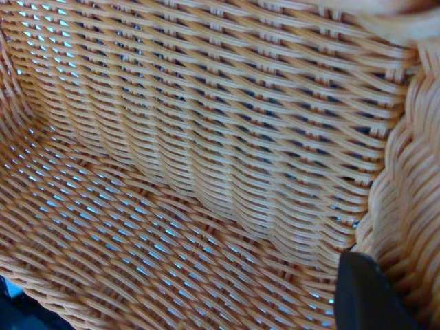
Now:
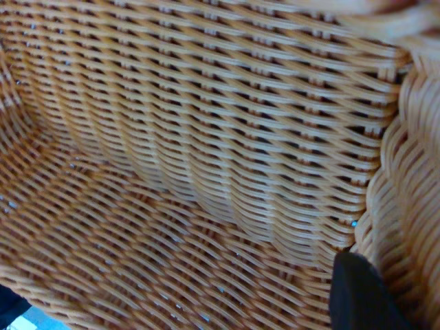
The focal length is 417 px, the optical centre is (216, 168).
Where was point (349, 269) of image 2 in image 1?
on the gripper
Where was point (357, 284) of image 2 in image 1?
on the gripper
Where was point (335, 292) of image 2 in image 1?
on the gripper
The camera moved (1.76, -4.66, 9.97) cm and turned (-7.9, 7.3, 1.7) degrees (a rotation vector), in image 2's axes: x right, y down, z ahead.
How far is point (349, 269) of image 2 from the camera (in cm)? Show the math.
Same point in image 1: it moves with the camera, so can't triangulate
Depth ≈ 11.2 cm
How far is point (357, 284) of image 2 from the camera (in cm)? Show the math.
Same point in image 1: it moves with the camera, so can't triangulate
Depth ≈ 10.4 cm
